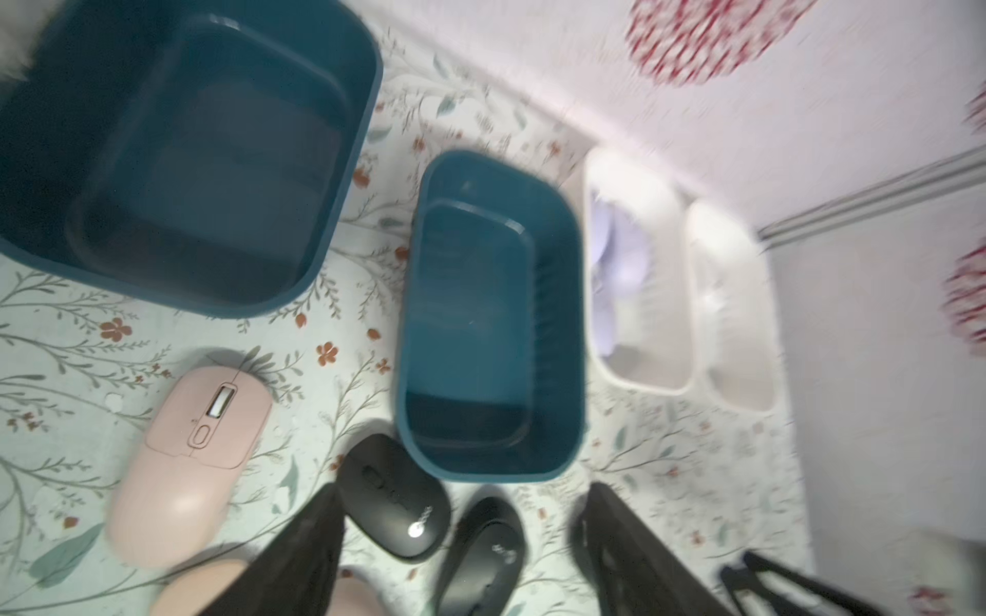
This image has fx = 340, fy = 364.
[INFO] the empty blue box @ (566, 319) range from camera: 32.5cm
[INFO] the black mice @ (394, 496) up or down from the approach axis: down
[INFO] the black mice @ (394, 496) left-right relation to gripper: left
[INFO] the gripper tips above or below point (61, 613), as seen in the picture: above
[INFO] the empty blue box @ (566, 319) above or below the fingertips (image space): above
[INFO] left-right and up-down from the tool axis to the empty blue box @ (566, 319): right by 9.1cm; down by 7.0cm
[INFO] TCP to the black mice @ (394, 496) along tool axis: 10.0cm
